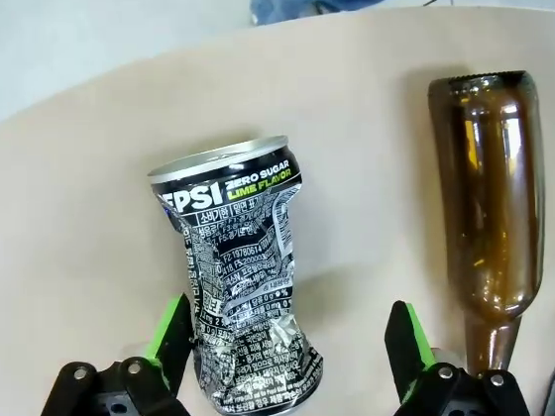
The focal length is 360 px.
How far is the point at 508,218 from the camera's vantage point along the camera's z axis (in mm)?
133

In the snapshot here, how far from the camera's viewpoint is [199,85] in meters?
0.146

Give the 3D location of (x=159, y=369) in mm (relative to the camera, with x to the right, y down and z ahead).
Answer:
(-36, 49, 98)

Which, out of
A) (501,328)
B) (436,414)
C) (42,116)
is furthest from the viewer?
(501,328)

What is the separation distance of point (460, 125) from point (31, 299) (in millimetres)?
215

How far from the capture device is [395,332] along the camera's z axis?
0.425 feet

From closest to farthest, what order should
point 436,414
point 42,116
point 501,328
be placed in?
point 436,414 < point 42,116 < point 501,328

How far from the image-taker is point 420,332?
115 millimetres

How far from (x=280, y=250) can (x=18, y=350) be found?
0.158m

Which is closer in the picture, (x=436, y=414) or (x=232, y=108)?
(x=436, y=414)

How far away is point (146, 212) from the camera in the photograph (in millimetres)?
152

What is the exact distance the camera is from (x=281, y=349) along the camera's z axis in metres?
0.134

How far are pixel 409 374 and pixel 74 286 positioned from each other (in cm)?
15.1

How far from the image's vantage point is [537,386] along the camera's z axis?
0.824ft

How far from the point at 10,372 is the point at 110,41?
929mm

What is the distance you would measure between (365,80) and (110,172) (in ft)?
0.406

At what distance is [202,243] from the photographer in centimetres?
12.0

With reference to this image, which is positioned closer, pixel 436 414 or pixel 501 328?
pixel 436 414

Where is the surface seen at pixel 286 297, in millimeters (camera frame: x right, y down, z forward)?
(4, 34, 133)

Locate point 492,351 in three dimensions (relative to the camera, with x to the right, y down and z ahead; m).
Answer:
(0.120, 0.078, 0.163)

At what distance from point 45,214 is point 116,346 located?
0.246 ft

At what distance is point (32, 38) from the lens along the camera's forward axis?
0.777m

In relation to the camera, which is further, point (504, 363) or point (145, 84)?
point (504, 363)
